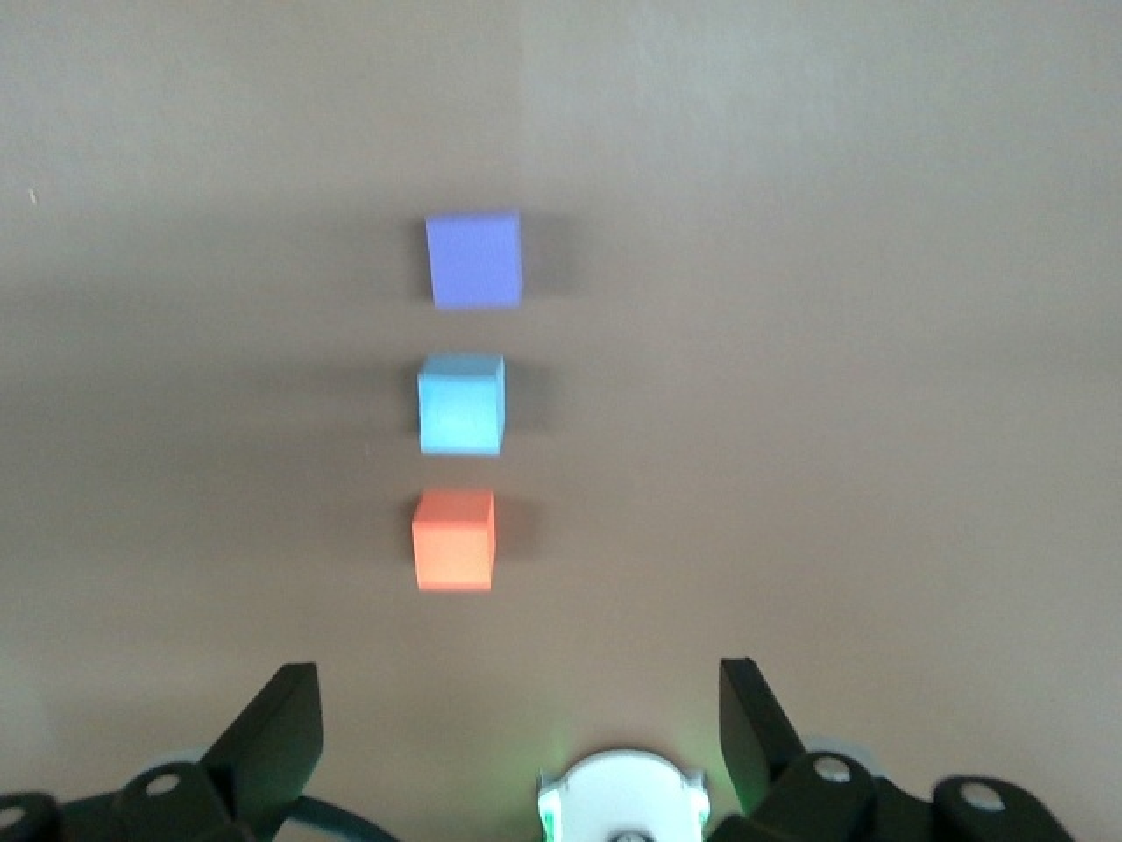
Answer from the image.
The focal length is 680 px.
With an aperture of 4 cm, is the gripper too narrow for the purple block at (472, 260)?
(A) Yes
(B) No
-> A
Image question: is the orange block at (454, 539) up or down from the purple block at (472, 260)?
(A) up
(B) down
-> B
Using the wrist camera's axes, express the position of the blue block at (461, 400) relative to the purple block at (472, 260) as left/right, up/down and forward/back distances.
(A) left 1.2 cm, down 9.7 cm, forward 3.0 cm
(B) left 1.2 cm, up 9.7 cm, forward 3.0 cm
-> A
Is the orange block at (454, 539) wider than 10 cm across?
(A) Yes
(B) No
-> B
